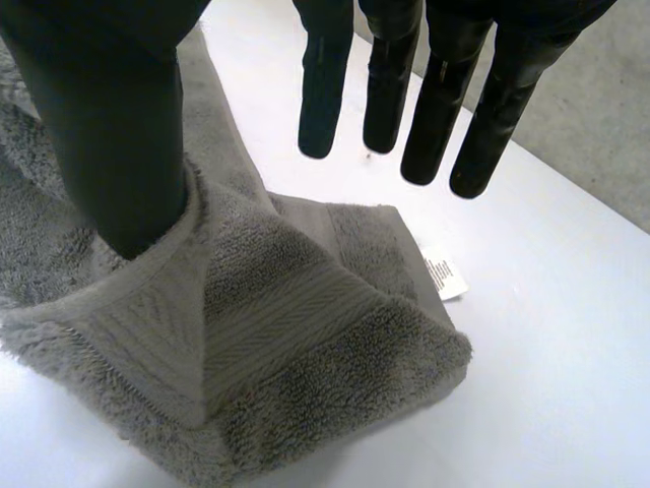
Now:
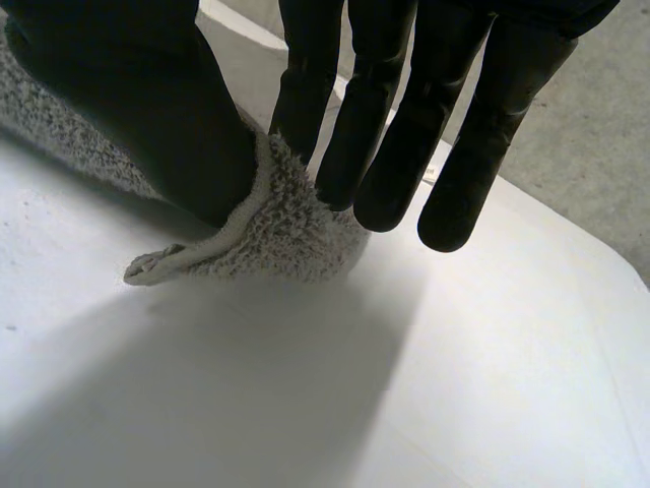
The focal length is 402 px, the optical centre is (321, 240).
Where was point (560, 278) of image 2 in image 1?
out of view
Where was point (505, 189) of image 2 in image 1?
[613, 225]
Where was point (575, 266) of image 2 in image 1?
out of view
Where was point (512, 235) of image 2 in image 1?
[610, 283]
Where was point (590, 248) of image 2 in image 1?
out of view
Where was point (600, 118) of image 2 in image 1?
out of view
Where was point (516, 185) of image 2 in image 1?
[627, 218]
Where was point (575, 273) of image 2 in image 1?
out of view
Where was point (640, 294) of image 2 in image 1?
out of view
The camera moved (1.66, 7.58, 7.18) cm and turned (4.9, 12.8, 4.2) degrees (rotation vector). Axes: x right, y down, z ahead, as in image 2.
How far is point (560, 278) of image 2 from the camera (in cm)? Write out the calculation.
Match in image 1: out of view, so can't triangulate
Depth by eye ≈ 40.4 cm
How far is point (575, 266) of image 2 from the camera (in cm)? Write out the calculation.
Match in image 1: out of view, so can't triangulate
Depth by eye ≈ 45.7 cm
